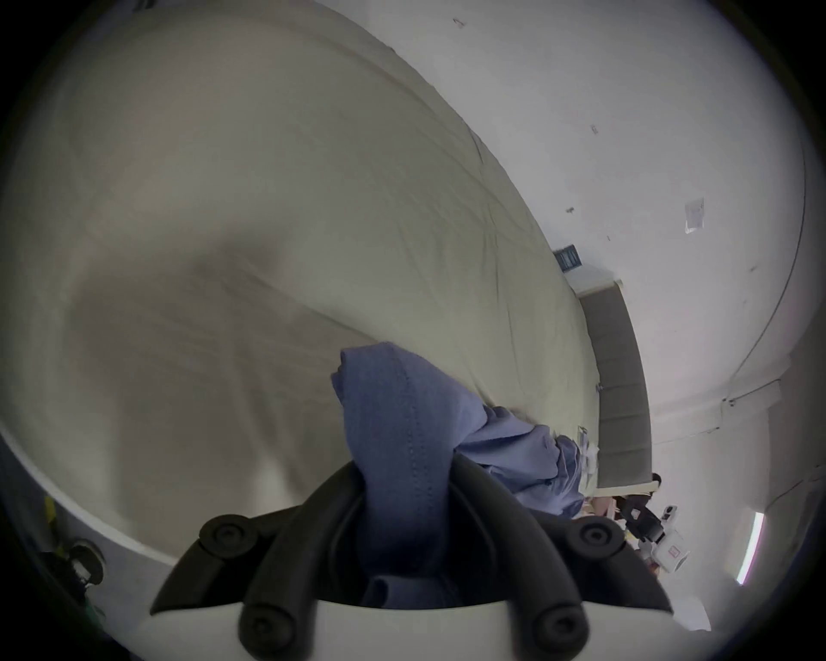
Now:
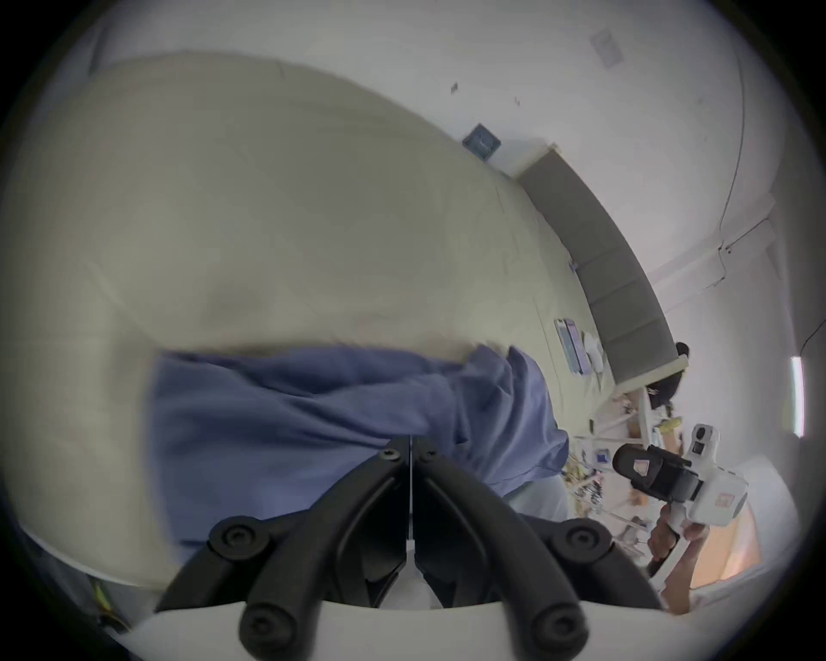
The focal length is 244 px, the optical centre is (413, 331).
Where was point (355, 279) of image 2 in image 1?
[519, 365]
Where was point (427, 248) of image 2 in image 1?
[541, 351]
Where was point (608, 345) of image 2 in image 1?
[601, 456]
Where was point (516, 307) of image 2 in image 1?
[566, 409]
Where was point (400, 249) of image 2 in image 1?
[533, 348]
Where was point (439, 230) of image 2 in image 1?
[545, 337]
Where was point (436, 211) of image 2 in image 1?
[544, 319]
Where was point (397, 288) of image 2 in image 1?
[531, 378]
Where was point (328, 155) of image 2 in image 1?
[499, 240]
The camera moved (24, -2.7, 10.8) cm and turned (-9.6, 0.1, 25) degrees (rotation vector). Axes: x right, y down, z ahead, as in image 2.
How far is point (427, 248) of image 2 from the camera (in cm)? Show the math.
Same point in image 1: (541, 351)
Lens distortion: too large to triangulate
Estimated depth ≈ 38.8 cm
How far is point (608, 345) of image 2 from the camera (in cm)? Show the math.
Same point in image 1: (601, 456)
Lens distortion: too large to triangulate
Estimated depth ≈ 77.0 cm
